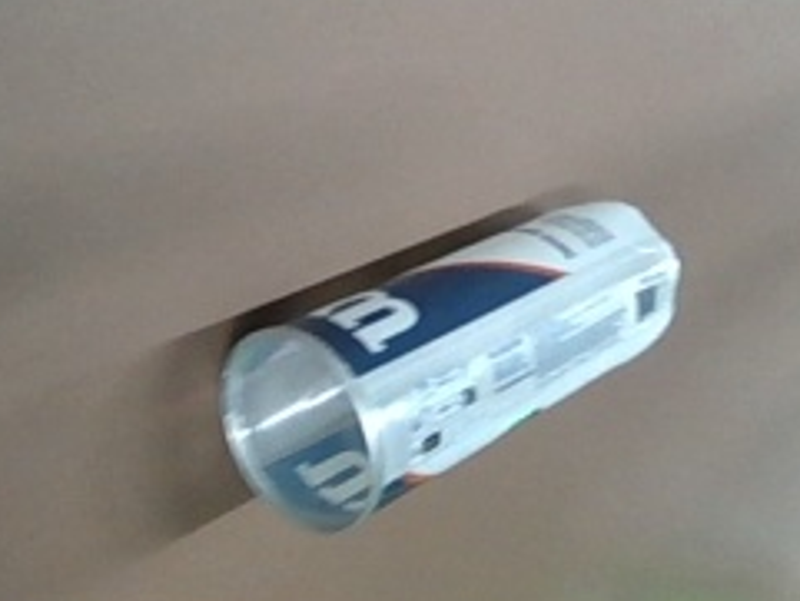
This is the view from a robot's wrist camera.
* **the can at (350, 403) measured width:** 7.0 cm.
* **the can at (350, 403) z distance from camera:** 43.1 cm.
